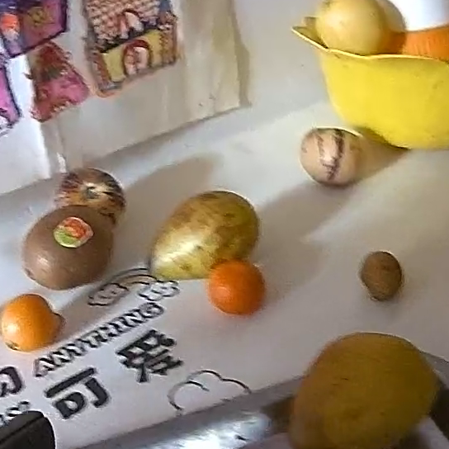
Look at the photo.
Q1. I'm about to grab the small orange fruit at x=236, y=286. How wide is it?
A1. My estimate is 3.3 cm.

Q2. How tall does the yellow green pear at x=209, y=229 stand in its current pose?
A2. It's 4.9 cm tall.

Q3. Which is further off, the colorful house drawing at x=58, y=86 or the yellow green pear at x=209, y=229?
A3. That would be the colorful house drawing.

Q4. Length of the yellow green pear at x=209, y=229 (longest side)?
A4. 7.2 cm or so.

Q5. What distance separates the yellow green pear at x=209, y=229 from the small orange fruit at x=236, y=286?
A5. That's roughly 3.9 cm.

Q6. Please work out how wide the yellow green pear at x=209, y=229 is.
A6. Close to 4.4 cm.

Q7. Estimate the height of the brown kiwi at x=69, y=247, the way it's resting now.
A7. I'd say 4.8 cm.

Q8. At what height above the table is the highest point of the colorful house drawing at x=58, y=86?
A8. It reaches 12.8 cm.

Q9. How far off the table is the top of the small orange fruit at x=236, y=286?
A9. It reaches 2.4 cm.

